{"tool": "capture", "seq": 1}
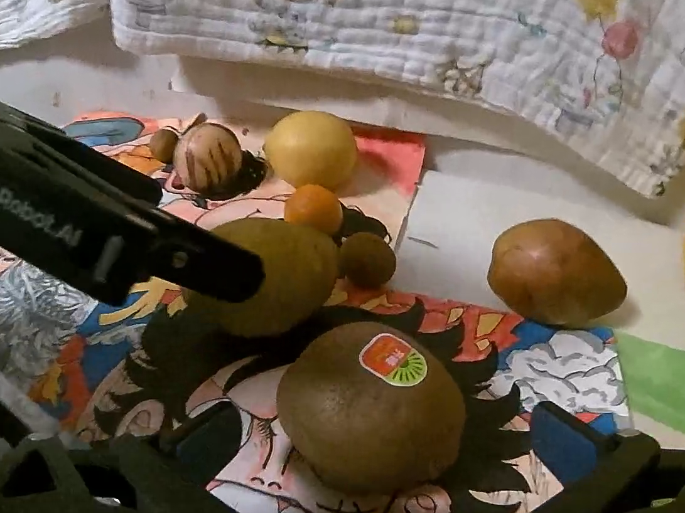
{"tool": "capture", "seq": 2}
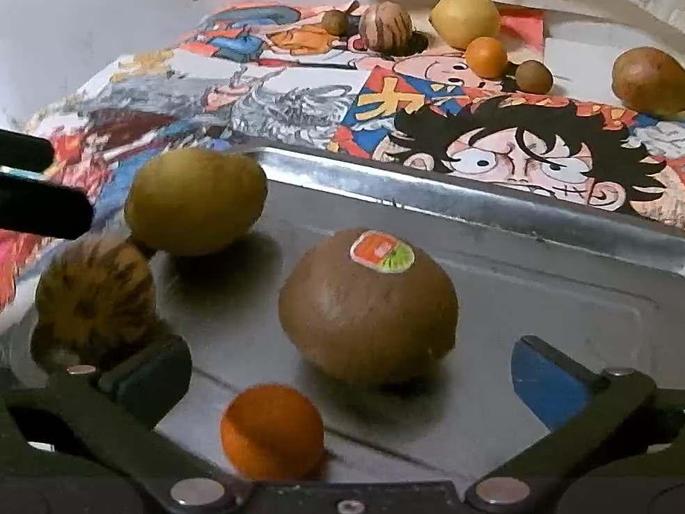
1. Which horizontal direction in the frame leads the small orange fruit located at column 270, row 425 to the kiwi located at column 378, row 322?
Right.
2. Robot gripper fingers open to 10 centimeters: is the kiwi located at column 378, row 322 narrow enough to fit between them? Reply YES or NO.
YES.
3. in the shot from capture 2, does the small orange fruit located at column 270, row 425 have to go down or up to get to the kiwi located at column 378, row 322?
Up.
